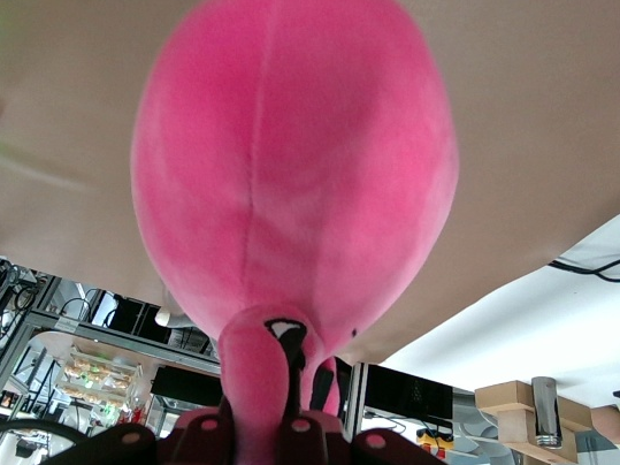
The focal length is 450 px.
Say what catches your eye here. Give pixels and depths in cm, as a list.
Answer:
- toy (291, 157): 15.2 cm

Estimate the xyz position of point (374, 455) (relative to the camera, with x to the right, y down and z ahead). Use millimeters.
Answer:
(15, 53, 105)

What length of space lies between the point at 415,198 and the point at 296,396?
8.0 centimetres

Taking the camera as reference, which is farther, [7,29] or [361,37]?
[7,29]

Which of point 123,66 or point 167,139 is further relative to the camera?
point 123,66

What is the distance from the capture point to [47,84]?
2.089 feet

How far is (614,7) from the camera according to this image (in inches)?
16.72

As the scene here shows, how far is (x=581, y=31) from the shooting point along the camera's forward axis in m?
0.448

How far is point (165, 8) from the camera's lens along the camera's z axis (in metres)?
0.503

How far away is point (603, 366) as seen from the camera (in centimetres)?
113.0

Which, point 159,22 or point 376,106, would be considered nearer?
point 376,106

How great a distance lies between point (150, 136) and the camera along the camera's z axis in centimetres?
15.5

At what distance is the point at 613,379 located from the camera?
1.180 m

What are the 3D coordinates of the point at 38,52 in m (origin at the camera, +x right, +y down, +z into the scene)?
(-0.367, -0.244, 0.590)

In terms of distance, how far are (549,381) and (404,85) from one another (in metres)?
1.368

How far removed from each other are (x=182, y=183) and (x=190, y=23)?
0.214 ft

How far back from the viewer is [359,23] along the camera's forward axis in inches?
6.23

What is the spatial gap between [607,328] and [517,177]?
0.560 metres
